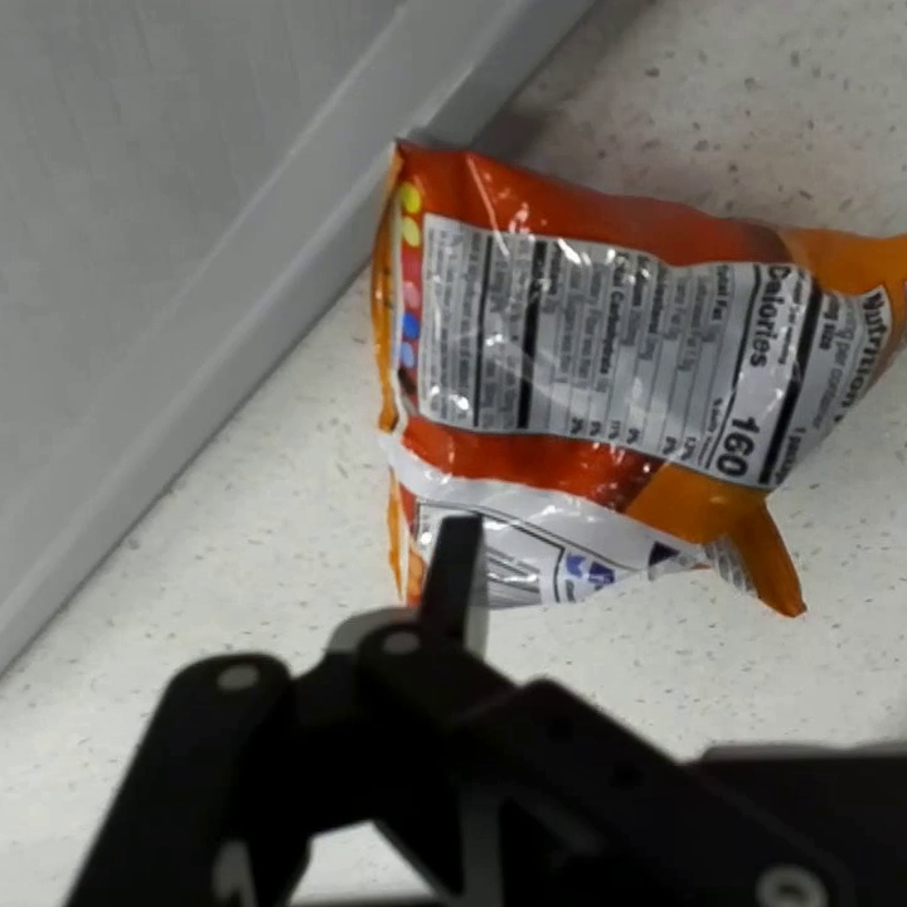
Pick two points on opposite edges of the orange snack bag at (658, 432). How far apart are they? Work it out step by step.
True size ≈ 7.2 cm
Edges: (639, 576), (689, 206)
Size in pixels = √((689 - 639)² + (576 - 206)²) = 373 px
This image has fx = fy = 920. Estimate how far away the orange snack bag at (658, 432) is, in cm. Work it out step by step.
Distance = focal length · true size / size in pixels = 920 · 7.2 / 373 = 17.8 cm
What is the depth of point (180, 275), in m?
0.191
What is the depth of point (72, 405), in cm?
20.9
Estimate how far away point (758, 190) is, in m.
0.200
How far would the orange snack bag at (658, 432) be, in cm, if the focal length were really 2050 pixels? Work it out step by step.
Distance = focal length · true size / size in pixels = 2050 · 7.2 / 373 = 39.6 cm
